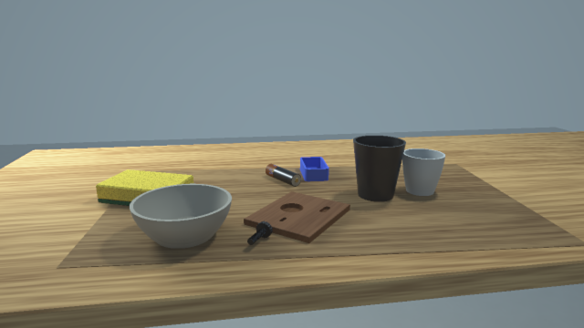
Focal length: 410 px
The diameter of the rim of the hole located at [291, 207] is 31 millimetres.
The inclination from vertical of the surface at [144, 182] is 90 deg.
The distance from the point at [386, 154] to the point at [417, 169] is 68 millimetres.
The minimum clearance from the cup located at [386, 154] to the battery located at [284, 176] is 90 millimetres.
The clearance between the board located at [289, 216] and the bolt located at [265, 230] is 10 millimetres.
